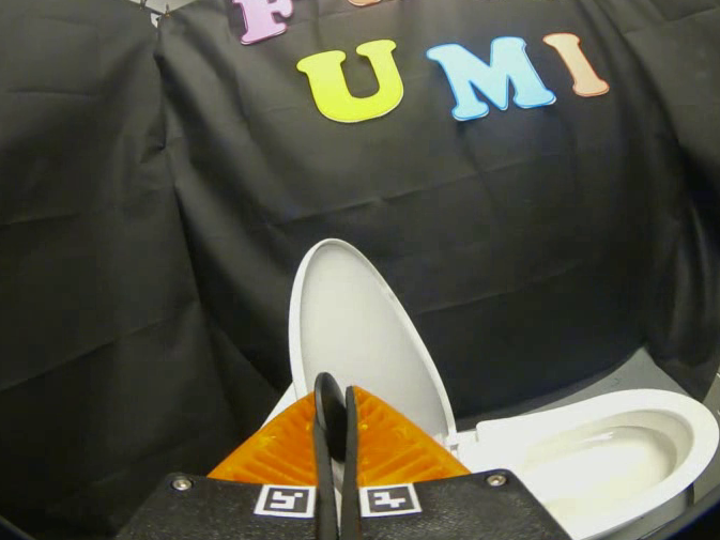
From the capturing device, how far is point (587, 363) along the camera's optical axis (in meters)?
1.051

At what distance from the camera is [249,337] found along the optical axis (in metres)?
1.008

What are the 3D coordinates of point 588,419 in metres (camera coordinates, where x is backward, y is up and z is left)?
(-0.424, -0.282, -0.366)

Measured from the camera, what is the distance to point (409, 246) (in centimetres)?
97.2

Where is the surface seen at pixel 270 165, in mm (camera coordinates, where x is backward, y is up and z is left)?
(-936, 342, 256)

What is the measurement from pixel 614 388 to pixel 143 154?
5.849 ft

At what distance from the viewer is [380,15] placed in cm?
86.3

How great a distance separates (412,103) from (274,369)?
39.91 inches

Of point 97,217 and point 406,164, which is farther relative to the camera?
point 406,164

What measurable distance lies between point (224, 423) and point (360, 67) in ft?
4.211

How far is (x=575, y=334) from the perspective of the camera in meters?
1.024

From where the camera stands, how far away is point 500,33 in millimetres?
858

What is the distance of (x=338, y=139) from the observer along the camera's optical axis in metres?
0.928

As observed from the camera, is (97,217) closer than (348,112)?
Yes

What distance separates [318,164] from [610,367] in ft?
4.444

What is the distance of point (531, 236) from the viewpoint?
96.5cm

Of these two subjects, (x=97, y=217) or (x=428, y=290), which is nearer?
(x=97, y=217)
